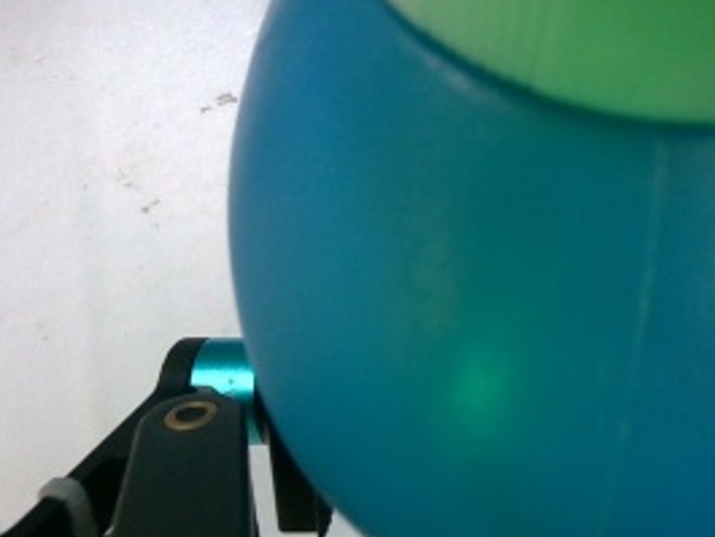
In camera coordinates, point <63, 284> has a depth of 228 millimetres.
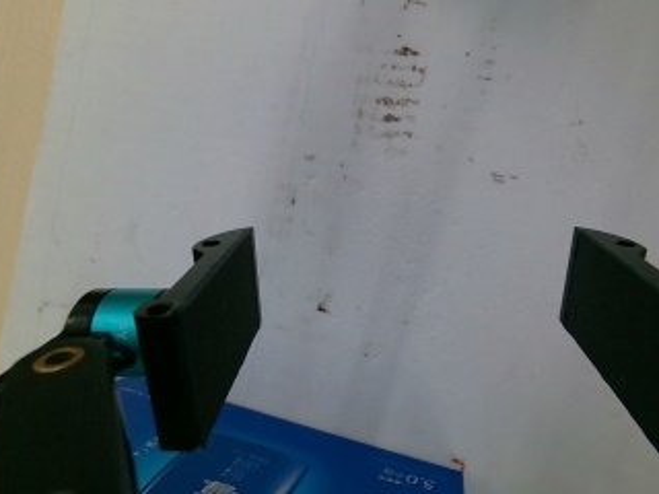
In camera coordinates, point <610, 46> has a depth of 260 millimetres.
